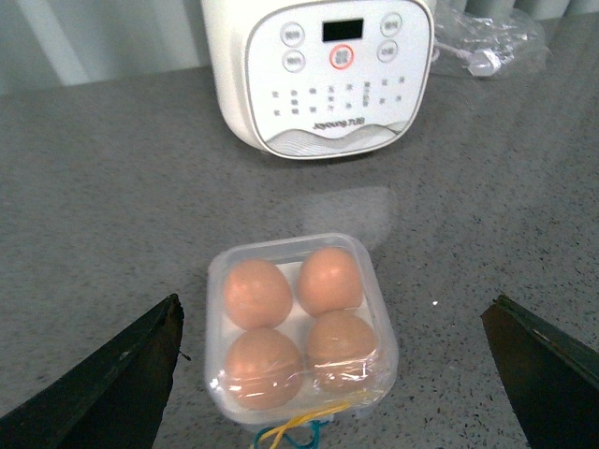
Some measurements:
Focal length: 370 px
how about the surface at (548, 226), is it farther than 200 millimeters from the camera yes
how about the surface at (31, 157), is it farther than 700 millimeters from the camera no
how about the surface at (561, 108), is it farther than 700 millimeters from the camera no
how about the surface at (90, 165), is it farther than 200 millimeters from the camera yes
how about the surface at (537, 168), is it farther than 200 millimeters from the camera yes
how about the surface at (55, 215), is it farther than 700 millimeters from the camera no
